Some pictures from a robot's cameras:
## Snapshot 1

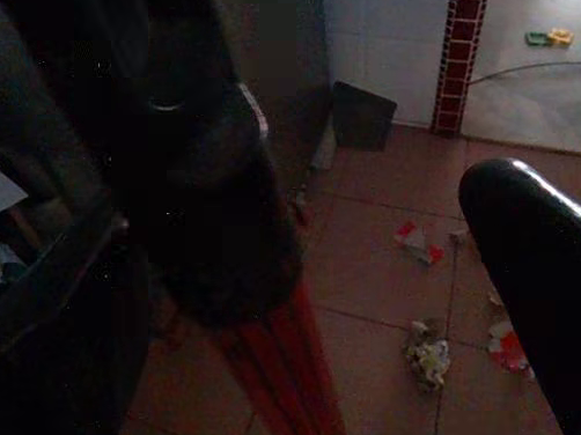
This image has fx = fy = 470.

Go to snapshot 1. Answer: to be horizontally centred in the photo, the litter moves left.
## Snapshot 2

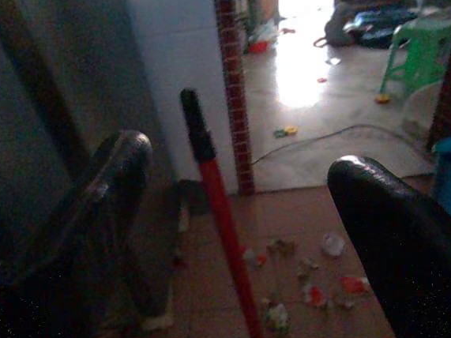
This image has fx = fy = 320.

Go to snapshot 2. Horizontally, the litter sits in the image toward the right.
